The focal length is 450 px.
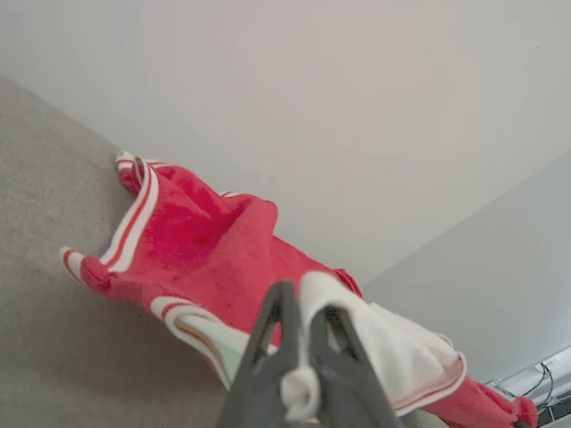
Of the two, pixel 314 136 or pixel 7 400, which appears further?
pixel 314 136

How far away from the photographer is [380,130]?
2.017 ft

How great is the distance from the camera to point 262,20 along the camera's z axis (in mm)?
497

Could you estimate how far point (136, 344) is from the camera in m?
0.260

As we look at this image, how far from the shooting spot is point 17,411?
0.634 ft

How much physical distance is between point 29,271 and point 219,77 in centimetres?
35.4

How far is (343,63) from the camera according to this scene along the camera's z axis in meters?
0.542

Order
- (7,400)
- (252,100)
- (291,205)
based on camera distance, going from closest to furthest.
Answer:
(7,400)
(252,100)
(291,205)

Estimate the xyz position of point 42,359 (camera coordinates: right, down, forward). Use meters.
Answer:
(-0.112, 0.068, 0.215)

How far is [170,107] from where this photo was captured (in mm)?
550

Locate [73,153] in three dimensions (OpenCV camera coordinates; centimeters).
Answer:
(-14.9, -4.3, 33.1)

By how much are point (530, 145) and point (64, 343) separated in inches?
26.21

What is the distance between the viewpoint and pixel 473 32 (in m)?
0.535

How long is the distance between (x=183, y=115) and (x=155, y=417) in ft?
1.297

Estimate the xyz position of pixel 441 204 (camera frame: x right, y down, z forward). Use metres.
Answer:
(0.250, -0.016, 0.722)

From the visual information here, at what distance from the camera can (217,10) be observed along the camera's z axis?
485 mm

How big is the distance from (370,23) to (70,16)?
31.3 centimetres

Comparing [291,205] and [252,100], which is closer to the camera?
[252,100]

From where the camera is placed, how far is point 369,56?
539mm

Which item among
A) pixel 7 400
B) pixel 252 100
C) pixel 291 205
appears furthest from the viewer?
pixel 291 205

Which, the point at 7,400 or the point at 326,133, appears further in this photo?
the point at 326,133

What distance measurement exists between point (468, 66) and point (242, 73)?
0.917 ft

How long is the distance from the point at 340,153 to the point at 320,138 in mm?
39
